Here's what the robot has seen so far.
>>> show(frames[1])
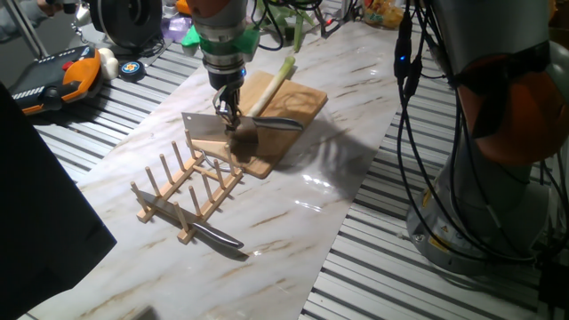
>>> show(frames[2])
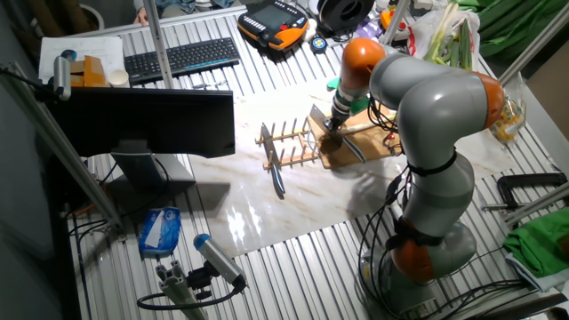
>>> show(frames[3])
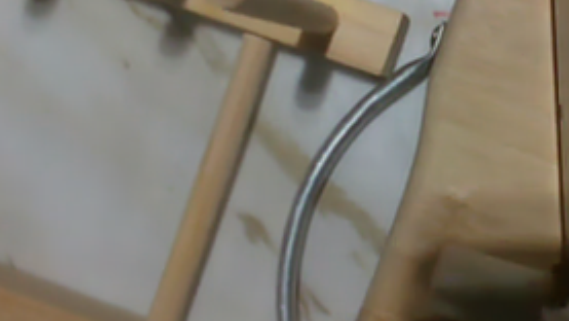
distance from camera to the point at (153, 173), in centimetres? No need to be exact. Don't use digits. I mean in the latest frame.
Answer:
Thirty centimetres.
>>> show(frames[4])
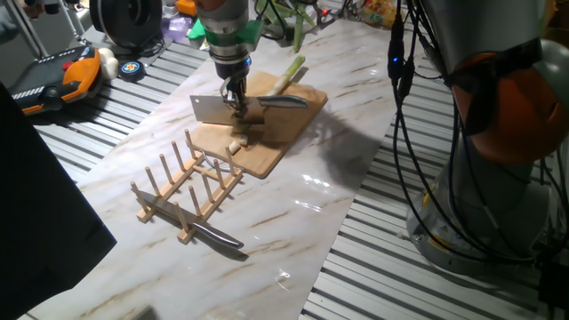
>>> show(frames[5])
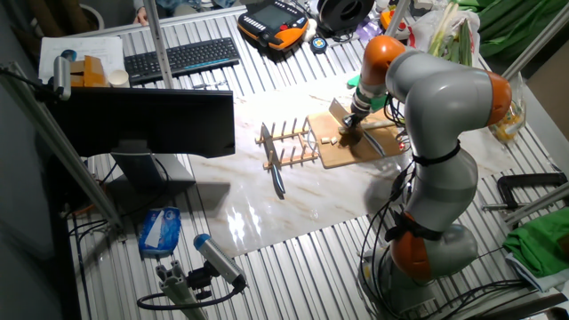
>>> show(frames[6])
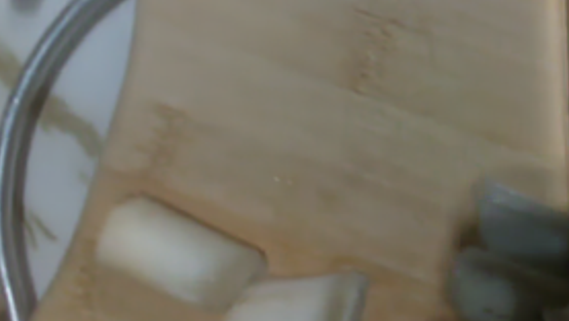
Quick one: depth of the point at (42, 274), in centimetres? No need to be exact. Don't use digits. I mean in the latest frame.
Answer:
Twenty-eight centimetres.
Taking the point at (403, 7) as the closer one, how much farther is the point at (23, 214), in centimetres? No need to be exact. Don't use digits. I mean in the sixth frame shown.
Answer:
Five centimetres.
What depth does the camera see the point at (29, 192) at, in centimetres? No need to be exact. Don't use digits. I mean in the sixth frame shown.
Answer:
Twenty-eight centimetres.
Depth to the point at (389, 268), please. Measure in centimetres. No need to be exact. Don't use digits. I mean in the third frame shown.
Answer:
Twenty-seven centimetres.
